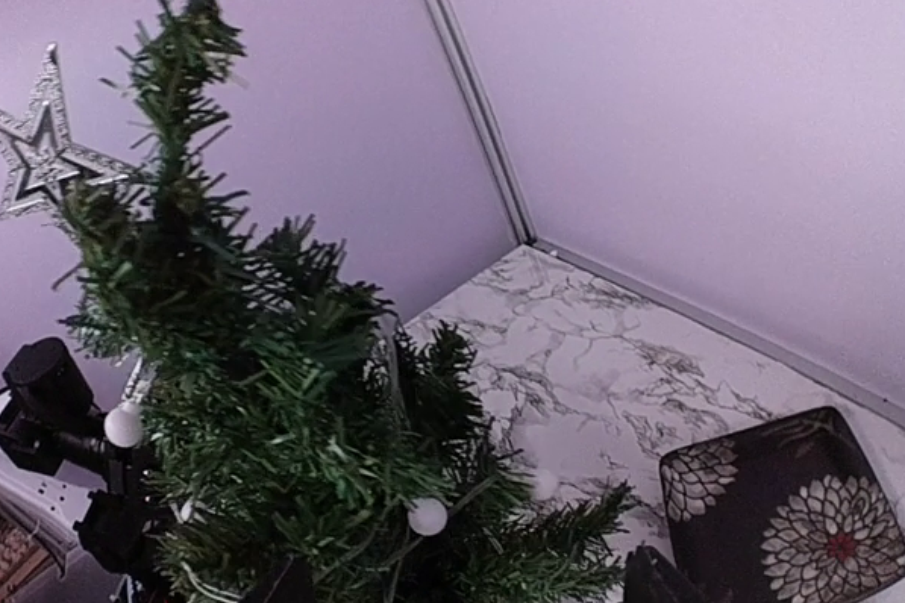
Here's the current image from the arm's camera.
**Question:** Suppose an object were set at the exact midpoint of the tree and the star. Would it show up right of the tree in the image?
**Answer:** no

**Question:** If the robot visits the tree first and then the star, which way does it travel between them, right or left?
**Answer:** left

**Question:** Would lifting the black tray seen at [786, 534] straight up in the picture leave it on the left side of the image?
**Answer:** no

